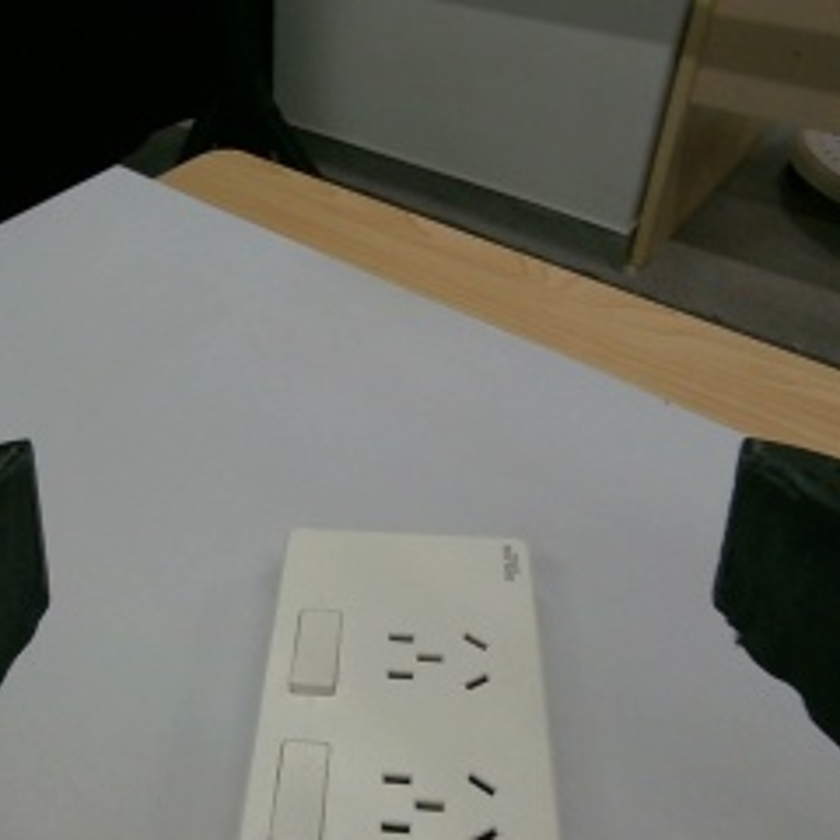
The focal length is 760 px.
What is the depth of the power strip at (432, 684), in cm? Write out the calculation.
Physical size ≈ 8.2 cm
Endpoints: (267, 684), (540, 684)
Apparent size = 540 - 267 = 273 px
Distance from the camera = focal length × physical size / apparent size = 760 × 8.2 / 273 = 22.8 cm
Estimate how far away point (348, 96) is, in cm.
167.9
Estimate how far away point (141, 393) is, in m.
0.37
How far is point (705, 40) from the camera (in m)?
1.21
